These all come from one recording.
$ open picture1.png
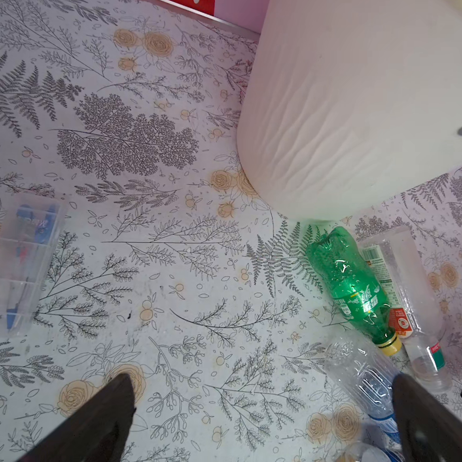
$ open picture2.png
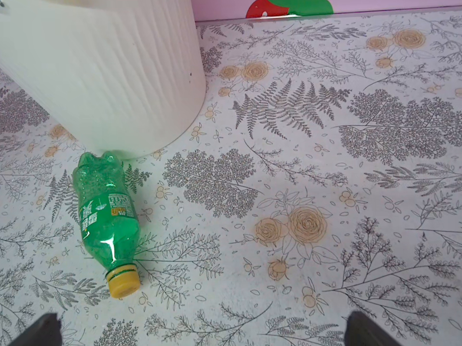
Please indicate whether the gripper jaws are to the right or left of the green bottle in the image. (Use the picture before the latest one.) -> left
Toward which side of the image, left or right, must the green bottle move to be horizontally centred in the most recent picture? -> right
